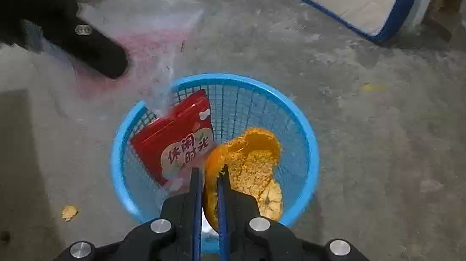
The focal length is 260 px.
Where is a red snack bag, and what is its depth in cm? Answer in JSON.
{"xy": [173, 142], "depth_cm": 37.7}
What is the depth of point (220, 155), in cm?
12.4
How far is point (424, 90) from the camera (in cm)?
64.4
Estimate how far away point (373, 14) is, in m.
0.762
